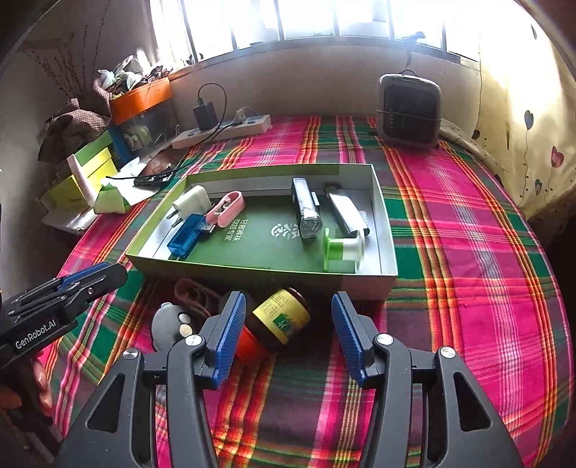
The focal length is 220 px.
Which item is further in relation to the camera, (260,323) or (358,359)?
(260,323)

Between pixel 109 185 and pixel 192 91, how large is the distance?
17.54 inches

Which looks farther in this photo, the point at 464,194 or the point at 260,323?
the point at 464,194

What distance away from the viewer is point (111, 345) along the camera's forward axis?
14.9 cm

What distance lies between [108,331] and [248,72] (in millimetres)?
637

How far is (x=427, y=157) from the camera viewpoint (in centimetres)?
30.1

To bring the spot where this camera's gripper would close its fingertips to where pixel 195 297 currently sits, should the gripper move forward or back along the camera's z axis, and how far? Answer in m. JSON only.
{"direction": "forward", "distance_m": 0.037}

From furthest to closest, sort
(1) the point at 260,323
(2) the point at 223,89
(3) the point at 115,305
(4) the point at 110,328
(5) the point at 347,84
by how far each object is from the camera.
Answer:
1. (2) the point at 223,89
2. (5) the point at 347,84
3. (3) the point at 115,305
4. (4) the point at 110,328
5. (1) the point at 260,323

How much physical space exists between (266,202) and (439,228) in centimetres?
19.8

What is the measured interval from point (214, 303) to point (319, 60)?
0.57 meters

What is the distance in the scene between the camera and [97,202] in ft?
0.95

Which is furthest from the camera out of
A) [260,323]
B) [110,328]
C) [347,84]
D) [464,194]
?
[347,84]

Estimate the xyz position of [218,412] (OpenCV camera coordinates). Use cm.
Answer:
(-4.6, 11.6, 11.2)

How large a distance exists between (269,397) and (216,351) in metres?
0.08

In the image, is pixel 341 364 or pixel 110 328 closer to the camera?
pixel 341 364

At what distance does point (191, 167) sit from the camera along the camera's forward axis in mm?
376

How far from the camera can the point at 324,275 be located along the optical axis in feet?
0.46

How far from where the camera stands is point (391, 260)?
145 millimetres

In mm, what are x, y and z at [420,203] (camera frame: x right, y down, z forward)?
(157, -45, 224)

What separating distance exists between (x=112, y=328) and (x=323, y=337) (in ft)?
0.68

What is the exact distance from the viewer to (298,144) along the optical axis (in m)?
0.37

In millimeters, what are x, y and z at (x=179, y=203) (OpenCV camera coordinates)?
(-120, -43, 226)

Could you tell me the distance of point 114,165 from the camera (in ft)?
1.55

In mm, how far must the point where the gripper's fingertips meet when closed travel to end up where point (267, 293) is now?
40

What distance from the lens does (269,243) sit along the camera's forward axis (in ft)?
0.69

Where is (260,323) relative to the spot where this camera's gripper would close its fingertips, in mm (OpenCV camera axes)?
(-17, 13, -2)

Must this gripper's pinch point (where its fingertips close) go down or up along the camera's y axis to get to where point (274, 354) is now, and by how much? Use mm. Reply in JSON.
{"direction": "down", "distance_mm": 42}
